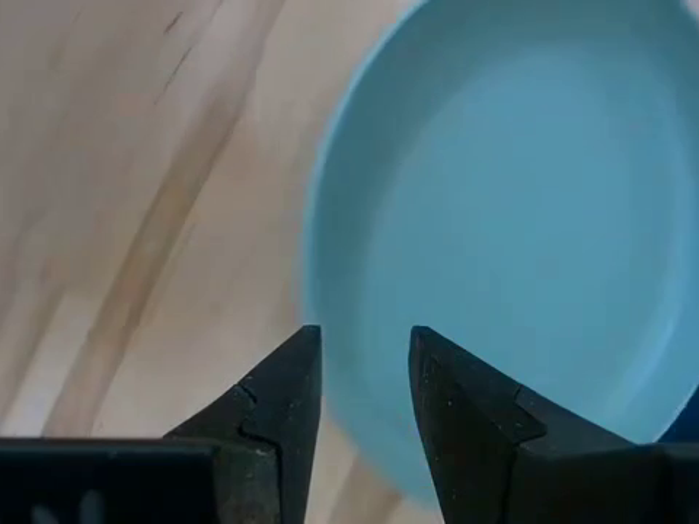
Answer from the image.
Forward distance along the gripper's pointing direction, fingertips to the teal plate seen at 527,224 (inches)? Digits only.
2.8
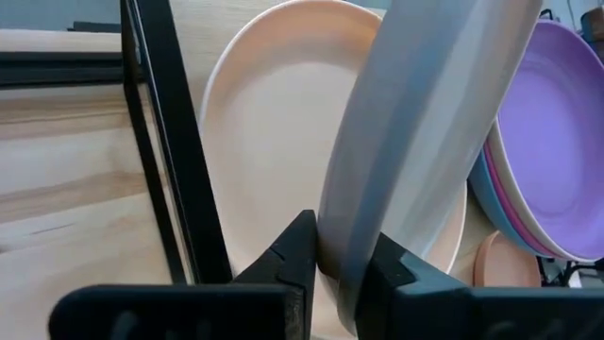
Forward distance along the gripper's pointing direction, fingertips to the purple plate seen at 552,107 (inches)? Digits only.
7.5
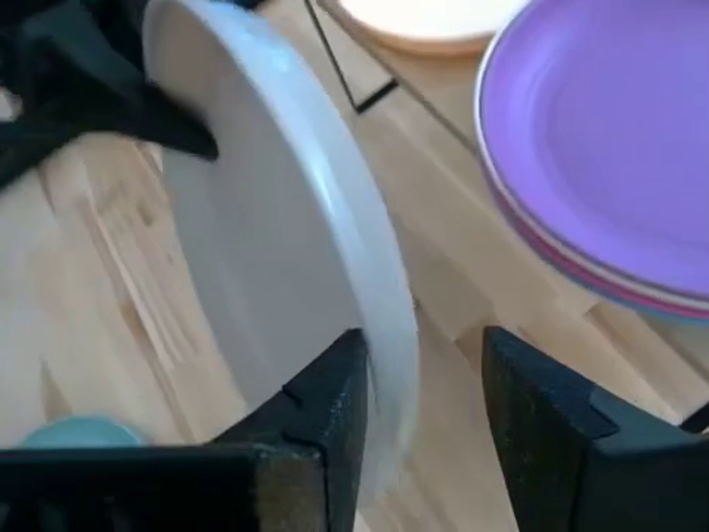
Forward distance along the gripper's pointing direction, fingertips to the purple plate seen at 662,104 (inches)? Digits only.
5.5
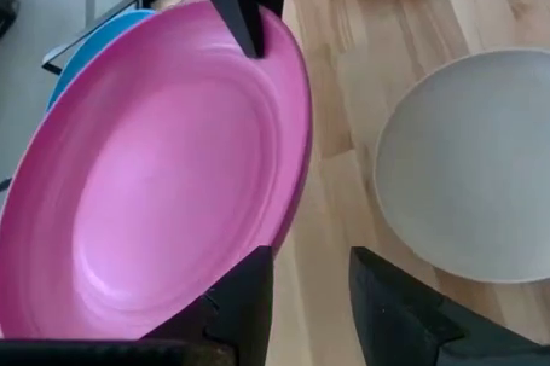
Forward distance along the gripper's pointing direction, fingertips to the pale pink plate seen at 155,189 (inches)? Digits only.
3.5
